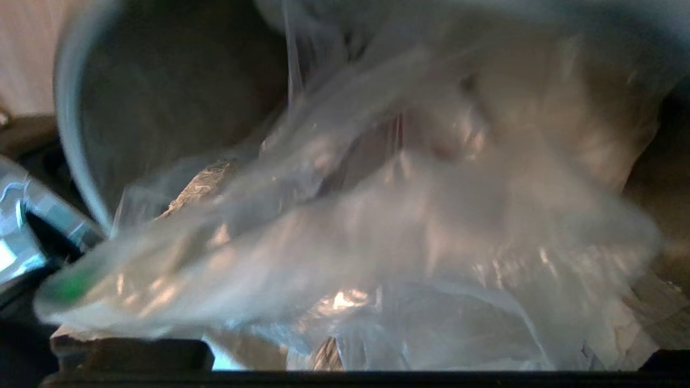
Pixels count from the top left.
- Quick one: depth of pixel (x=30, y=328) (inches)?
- Roughly 13.9 in.
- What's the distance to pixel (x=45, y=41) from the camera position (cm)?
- Approximately 56.7 cm.
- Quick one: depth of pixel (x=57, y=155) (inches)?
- About 12.7 in.
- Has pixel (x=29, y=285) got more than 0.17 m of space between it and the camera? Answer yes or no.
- Yes
